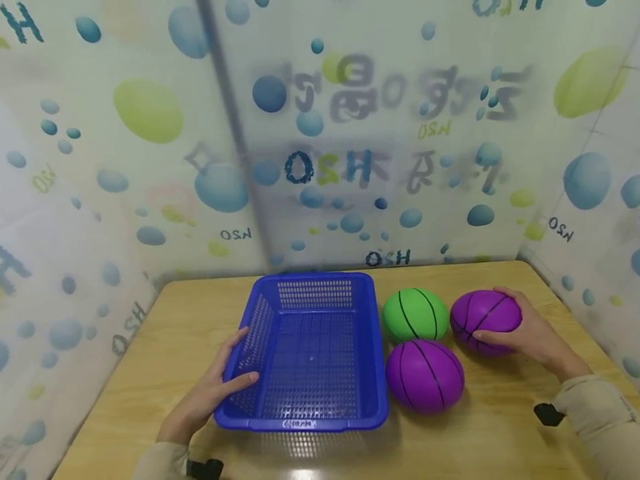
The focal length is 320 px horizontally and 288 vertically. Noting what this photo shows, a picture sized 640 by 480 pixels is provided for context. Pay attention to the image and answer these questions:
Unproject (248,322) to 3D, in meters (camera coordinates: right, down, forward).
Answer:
(-0.143, 0.183, 0.637)

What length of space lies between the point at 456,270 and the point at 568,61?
536 mm

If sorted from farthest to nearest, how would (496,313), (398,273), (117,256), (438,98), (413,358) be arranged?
(398,273), (117,256), (438,98), (496,313), (413,358)

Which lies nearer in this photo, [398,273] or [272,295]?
[272,295]

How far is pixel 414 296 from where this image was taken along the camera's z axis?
606 mm

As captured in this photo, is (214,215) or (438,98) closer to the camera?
(438,98)

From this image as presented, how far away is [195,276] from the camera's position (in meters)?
0.89

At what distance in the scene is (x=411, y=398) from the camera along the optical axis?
48.4 centimetres

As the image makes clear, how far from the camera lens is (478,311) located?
0.58m

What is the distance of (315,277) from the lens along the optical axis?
2.348ft

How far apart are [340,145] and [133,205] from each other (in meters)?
0.51

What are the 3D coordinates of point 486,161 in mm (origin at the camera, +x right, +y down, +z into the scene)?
(377, -199, 708)

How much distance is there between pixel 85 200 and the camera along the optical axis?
2.180ft

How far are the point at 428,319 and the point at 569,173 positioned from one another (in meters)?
0.47

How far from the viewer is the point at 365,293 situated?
2.201 ft

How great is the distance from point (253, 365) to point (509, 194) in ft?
2.31

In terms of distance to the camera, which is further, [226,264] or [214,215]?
[226,264]

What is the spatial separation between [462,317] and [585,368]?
18.5 cm

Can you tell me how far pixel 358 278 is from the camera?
70.7 centimetres

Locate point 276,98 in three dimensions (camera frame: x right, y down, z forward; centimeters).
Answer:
(-8.2, -29.6, 60.0)

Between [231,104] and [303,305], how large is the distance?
1.630ft

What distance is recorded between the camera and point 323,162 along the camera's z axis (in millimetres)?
707

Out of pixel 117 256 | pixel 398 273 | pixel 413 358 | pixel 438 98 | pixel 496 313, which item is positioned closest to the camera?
pixel 413 358
